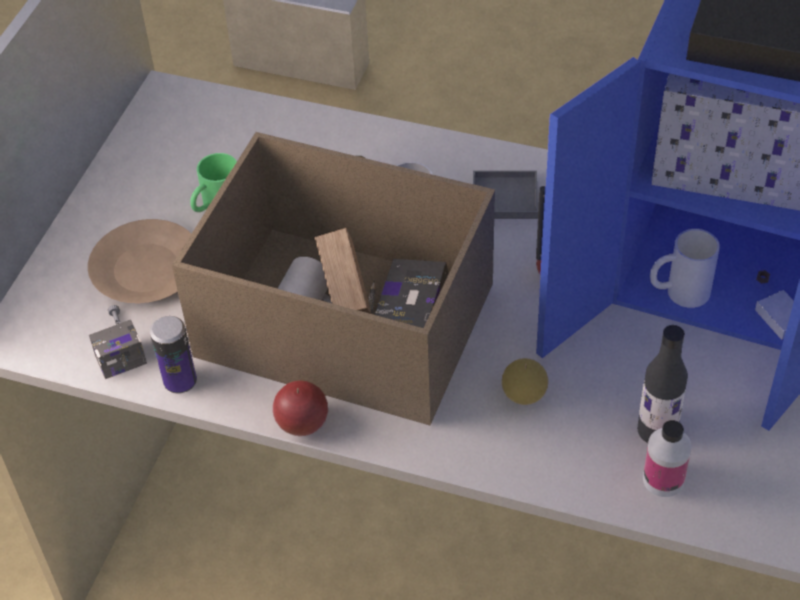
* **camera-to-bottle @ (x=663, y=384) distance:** 2.09 m
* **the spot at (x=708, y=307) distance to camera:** 2.35 m
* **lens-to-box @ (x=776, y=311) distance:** 2.31 m
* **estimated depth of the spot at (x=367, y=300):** 2.31 m
